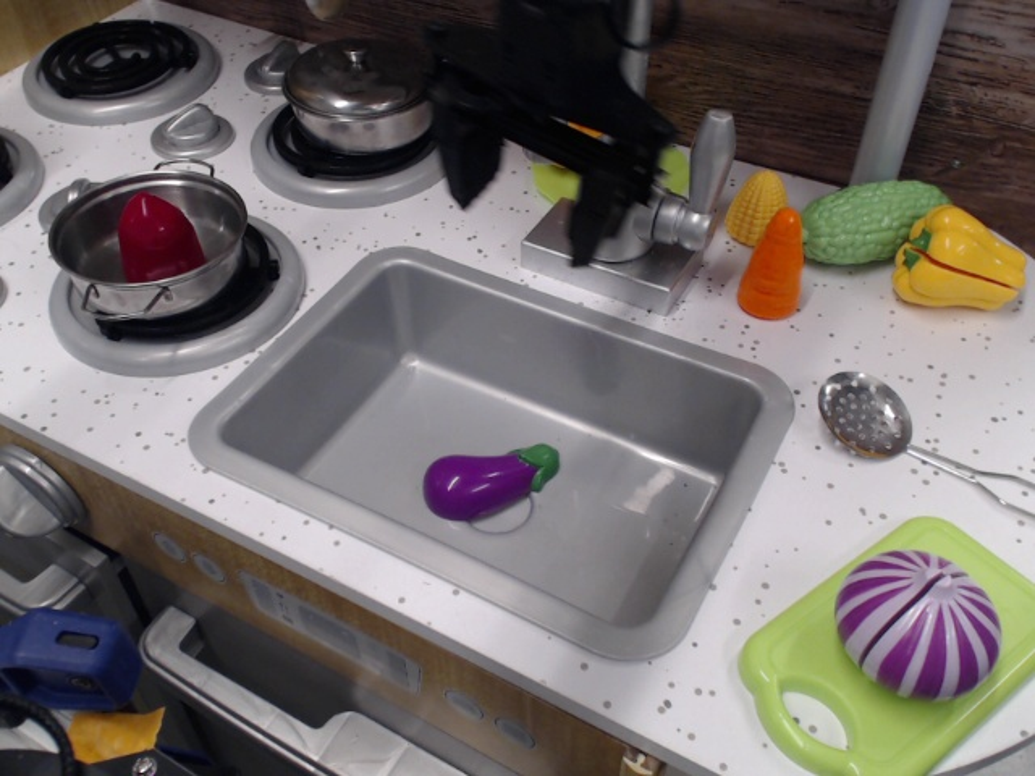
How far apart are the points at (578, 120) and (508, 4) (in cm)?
4.4
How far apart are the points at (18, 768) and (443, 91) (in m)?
0.255
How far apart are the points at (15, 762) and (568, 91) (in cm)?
26.1
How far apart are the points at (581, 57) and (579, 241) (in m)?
0.069
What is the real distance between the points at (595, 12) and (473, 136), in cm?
7.6
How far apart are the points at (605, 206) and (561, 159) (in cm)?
2.6
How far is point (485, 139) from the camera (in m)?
0.385
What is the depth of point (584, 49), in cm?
32.4
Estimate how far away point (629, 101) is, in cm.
33.6
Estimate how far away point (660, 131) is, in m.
0.327
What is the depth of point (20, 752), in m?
0.269
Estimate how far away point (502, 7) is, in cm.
31.5
